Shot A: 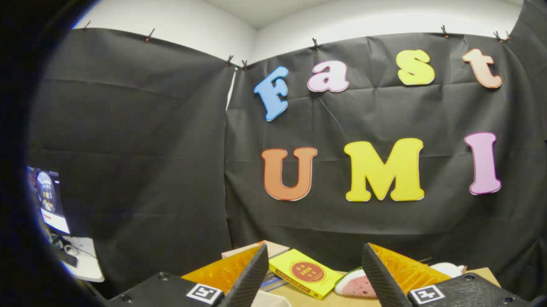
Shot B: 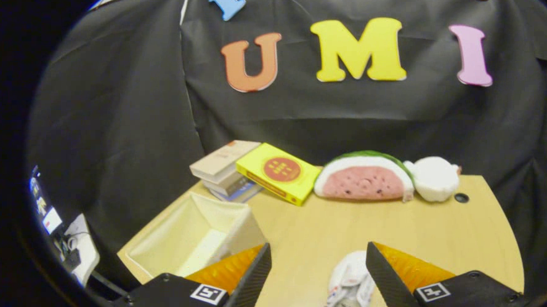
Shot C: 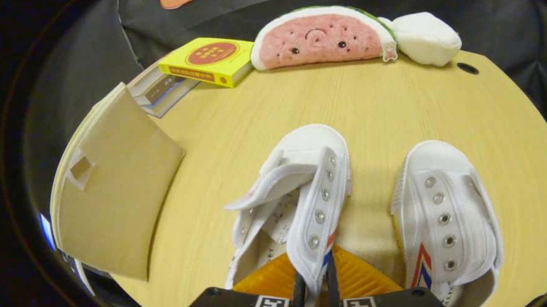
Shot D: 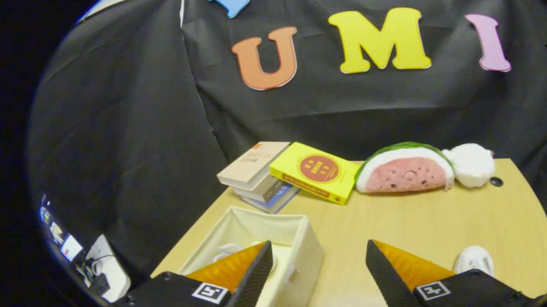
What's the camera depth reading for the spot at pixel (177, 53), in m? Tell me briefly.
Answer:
Close to 0.870m.
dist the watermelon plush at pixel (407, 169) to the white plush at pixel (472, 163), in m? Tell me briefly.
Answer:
Close to 0.209m.
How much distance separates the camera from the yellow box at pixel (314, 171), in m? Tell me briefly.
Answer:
About 0.590m from the camera.
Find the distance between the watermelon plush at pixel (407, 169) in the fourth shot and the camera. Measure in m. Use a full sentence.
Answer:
The watermelon plush at pixel (407, 169) in the fourth shot sits about 0.437m away.
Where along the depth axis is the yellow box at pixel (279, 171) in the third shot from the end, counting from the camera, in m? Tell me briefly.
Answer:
About 0.648m from the camera.
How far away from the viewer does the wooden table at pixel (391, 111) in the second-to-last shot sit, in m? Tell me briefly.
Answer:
0.231m or so.
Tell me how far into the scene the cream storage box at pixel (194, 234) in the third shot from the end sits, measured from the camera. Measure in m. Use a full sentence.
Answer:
The camera is 0.471m from the cream storage box at pixel (194, 234) in the third shot from the end.
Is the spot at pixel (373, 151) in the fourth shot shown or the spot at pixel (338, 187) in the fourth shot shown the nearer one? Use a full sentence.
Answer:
That's the spot at pixel (338, 187) in the fourth shot shown.
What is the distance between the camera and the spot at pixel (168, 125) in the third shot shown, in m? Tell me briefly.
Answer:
About 0.413m from the camera.
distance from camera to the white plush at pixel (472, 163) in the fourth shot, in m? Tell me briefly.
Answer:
Looks like 0.335m.
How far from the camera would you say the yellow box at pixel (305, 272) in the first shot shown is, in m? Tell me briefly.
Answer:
0.604m from the camera.
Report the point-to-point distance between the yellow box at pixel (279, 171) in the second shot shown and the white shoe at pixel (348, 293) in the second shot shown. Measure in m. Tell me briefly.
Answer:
Best guess: 0.466m.
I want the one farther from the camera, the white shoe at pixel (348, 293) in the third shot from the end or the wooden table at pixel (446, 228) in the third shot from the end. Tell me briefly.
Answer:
The wooden table is the farther one.
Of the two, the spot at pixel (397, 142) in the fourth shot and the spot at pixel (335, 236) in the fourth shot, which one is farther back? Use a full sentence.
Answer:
The farther one is the spot at pixel (397, 142) in the fourth shot.
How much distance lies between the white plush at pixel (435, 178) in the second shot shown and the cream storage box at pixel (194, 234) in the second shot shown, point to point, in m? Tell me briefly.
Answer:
Best guess: 0.687m.
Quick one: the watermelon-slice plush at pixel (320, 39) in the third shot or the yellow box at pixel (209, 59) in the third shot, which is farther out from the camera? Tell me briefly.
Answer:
I'd go with the yellow box.
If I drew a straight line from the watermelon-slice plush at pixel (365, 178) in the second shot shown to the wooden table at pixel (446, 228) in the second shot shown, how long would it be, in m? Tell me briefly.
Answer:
Around 0.285m, point to point.
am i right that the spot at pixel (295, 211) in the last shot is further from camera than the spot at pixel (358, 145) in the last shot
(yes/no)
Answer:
No
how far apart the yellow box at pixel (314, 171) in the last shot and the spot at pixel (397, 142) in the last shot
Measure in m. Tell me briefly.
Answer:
That's roughly 0.387m.
